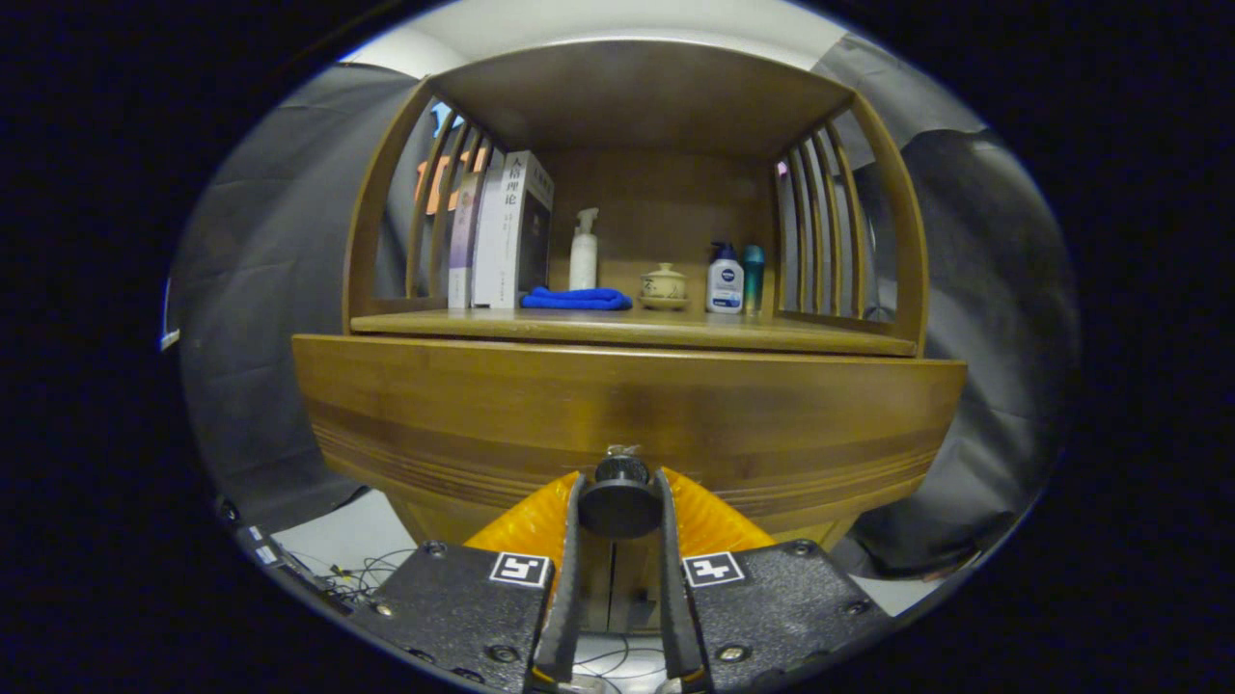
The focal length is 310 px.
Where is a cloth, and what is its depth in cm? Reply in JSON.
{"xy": [585, 300], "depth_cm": 39.0}
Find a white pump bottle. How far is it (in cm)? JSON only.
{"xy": [585, 239], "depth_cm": 47.3}
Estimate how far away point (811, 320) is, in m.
0.374
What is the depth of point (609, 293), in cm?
39.5
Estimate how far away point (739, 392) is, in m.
0.155
